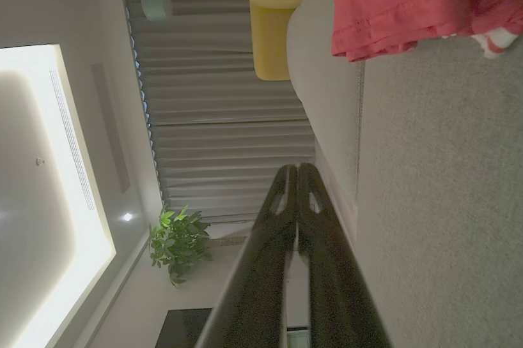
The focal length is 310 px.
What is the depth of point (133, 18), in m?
3.412
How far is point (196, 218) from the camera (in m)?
3.521
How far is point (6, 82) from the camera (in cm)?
226.4
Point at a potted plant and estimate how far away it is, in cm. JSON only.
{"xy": [179, 237], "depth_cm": 338.2}
